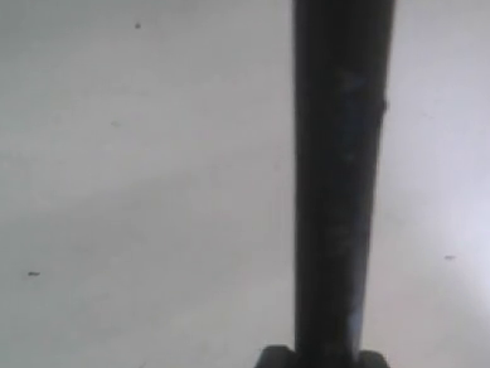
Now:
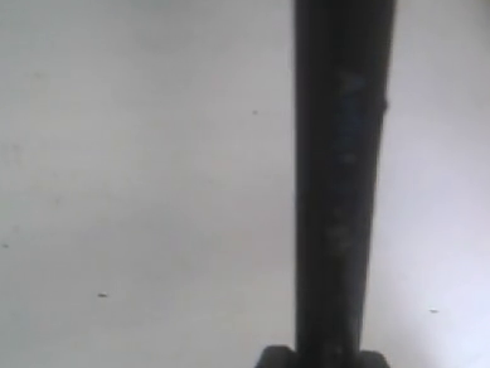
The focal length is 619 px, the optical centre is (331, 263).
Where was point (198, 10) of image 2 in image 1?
out of view
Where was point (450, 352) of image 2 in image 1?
out of view
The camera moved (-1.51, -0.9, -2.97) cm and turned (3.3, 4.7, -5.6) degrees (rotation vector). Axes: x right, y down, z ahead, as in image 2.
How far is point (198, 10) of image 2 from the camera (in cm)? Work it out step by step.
Match in image 1: out of view, so can't triangulate
Depth ≈ 13.7 cm
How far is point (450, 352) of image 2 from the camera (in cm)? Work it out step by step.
Match in image 1: out of view, so can't triangulate
Depth ≈ 37.1 cm
